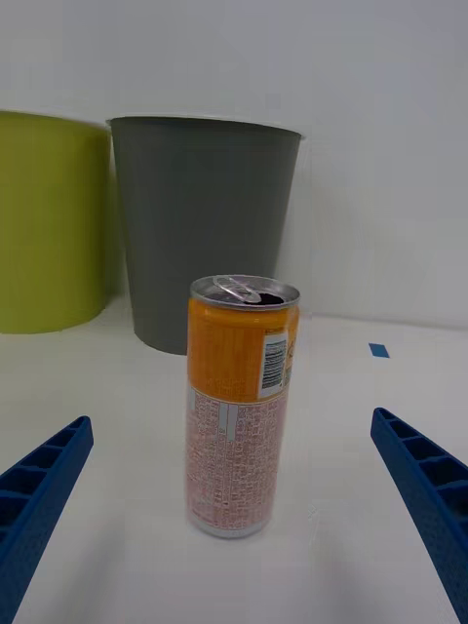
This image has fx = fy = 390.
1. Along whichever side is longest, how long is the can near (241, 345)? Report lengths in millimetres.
137
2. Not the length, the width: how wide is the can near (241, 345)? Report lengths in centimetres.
4.7
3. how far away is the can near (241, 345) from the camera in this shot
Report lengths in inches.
6.3
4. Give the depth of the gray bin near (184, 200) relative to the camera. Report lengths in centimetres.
34.3
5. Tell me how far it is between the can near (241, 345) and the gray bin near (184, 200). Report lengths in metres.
0.221
